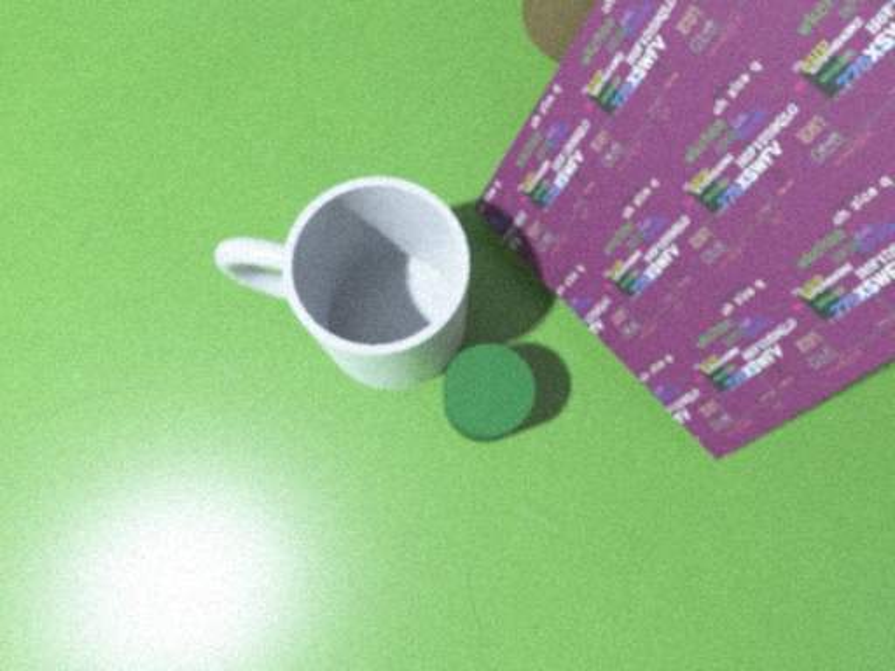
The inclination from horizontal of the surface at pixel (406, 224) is 90 deg.
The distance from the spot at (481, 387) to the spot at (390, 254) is 0.09 metres.
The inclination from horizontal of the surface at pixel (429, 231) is 90 deg.
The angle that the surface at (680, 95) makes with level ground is 59 deg.
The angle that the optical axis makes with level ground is 77 deg.
